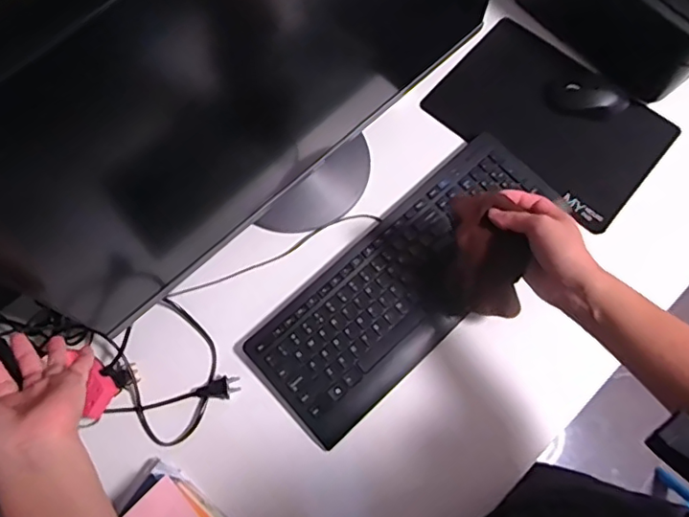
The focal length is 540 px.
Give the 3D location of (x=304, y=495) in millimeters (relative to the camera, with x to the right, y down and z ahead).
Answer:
(-45, 253, 597)

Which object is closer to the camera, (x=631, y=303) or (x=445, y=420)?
(x=631, y=303)

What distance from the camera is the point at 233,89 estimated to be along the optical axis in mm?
695

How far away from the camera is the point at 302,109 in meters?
0.731

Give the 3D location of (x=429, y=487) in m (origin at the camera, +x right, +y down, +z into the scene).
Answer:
(0.091, 0.248, 0.615)

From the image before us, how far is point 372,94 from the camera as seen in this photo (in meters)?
0.759

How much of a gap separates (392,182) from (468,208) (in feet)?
0.654

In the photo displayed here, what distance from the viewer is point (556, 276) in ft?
1.599

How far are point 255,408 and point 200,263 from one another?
18.8 cm

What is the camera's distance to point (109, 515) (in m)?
0.342

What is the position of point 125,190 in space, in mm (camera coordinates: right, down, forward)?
(-279, -87, 666)

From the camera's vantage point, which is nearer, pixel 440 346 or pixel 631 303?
pixel 631 303

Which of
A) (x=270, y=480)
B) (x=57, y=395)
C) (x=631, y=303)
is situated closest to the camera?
(x=57, y=395)

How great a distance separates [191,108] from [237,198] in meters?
0.132

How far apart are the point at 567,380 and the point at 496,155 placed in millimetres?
284

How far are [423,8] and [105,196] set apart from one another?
1.695 feet

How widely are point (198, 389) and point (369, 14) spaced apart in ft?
1.880

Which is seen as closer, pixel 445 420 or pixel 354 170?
pixel 445 420

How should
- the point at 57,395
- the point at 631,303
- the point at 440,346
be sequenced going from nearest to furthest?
the point at 57,395 < the point at 631,303 < the point at 440,346

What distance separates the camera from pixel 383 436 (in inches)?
24.77

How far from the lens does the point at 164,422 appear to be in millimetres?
616

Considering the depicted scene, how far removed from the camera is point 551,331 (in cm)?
64.8

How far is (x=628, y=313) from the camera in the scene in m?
0.457
